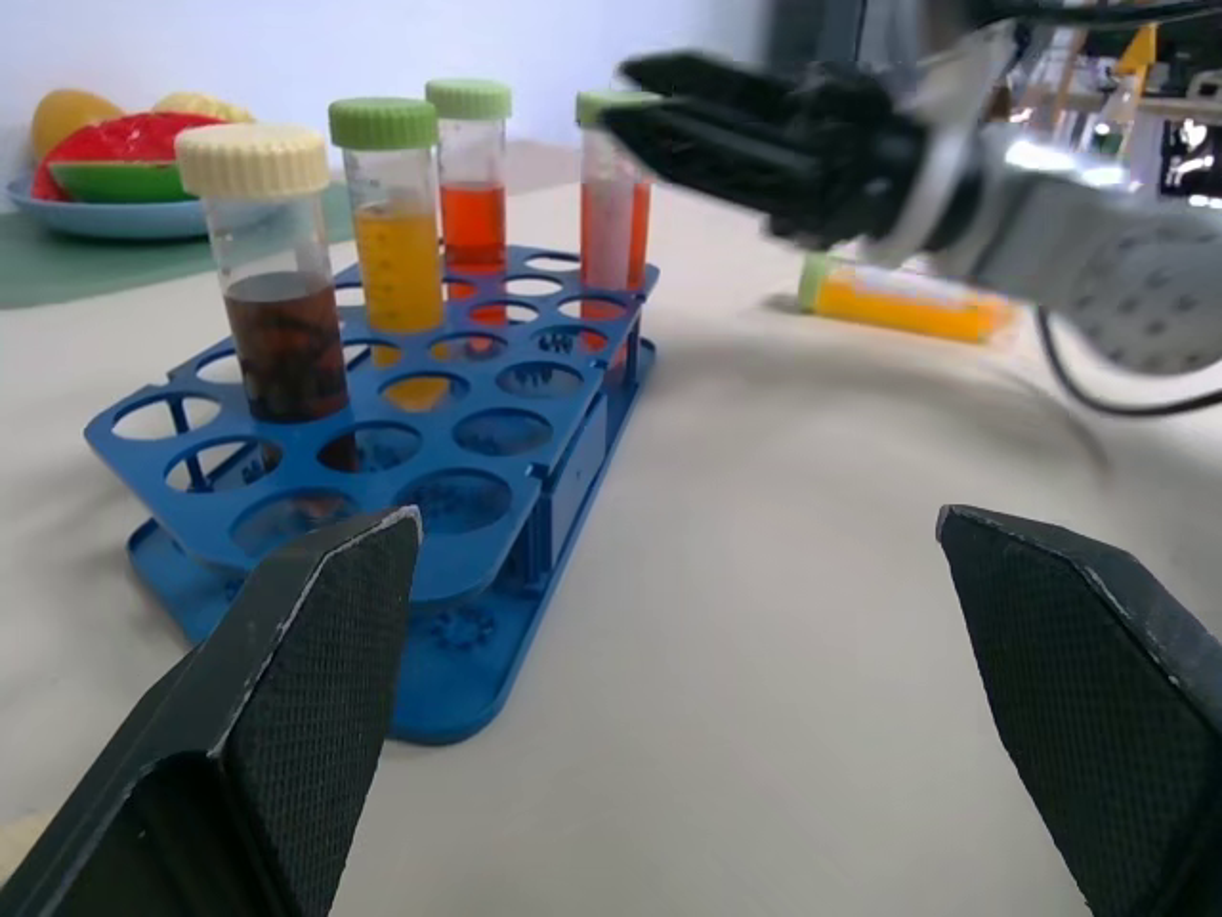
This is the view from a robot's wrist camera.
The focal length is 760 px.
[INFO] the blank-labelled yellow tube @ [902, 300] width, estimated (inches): 1.3
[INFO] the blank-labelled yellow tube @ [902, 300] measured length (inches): 4.5
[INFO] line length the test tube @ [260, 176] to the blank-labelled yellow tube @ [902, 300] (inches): 13.6
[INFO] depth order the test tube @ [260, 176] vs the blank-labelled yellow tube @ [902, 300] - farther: blank-labelled yellow tube
